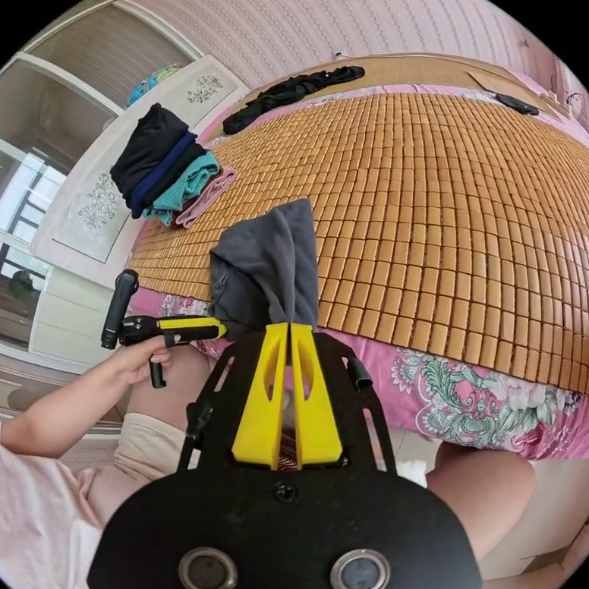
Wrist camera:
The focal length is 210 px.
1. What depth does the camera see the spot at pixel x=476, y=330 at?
It's about 21.7 centimetres away.
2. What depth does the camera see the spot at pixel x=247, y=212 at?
It's about 51.8 centimetres away.
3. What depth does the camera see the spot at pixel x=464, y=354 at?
It's about 21.3 centimetres away.
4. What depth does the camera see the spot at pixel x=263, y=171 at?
It's about 57.6 centimetres away.
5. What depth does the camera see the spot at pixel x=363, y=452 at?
It's about 5.1 centimetres away.
